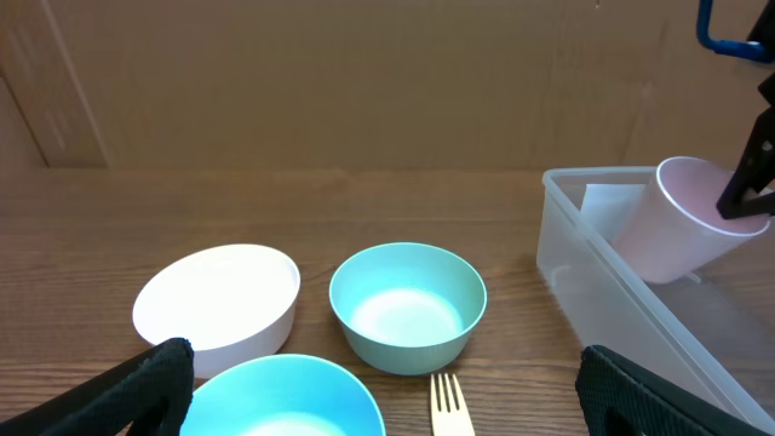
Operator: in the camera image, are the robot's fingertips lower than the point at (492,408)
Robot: no
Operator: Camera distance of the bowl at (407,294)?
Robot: approximately 35.3 cm
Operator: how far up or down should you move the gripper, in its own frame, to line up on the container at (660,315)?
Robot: down 6.8 cm
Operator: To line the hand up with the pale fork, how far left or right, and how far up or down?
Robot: right 4.1 cm, down 15.6 cm
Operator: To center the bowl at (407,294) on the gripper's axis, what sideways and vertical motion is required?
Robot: right 1.7 cm, down 14.4 cm
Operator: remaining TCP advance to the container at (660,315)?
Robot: approximately 9.7 cm
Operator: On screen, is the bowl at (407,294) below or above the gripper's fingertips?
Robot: above
